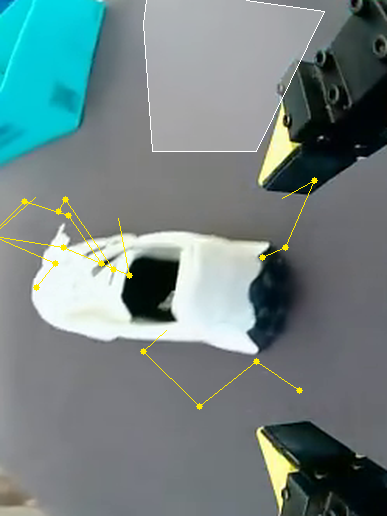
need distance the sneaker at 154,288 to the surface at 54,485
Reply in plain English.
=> Roughly 38.3 cm in a straight line.
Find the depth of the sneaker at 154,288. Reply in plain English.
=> 28.3 cm, roughly.
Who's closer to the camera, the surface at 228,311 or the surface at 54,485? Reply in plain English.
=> Pretty sure it's the surface at 228,311.
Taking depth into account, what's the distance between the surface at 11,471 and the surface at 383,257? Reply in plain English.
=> It's about 67.8 cm.
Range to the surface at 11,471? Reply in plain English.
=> It's 45.5 cm away.
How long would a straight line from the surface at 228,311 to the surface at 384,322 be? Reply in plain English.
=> Straight line: 12.9 cm.
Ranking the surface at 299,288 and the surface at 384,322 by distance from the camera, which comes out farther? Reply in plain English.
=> The surface at 299,288, it's more distant.
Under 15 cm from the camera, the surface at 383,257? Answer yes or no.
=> no
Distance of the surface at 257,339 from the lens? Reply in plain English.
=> It's roughly 25.4 cm from the lens.
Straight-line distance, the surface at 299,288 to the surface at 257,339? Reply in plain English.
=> Looks like 5.5 cm.
